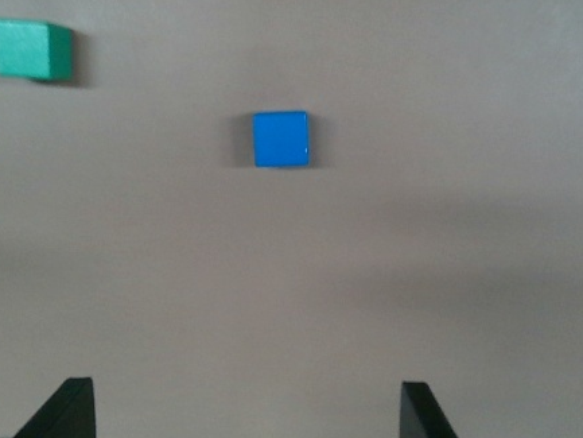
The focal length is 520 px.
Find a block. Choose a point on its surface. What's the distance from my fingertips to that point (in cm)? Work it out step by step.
Where the fingertips would meet: at (253, 394), depth ≈ 16.4 cm
Block: at (31, 47), depth ≈ 45.6 cm
Ahead = object depth - fingertip depth = 45.6 - 16.4 = 29.2 cm
Right of the fingertips ≈ -21.5 cm
Down from the fingertips ≈ -19.8 cm
Straight-line distance = sqrt(ahead^2 + right^2 + down^2) = sqrt(29.2^2 + (-21.5)^2 + (-19.8)^2) = 41.3 cm
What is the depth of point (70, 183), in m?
0.538
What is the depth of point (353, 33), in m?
0.508
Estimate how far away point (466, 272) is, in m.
0.563
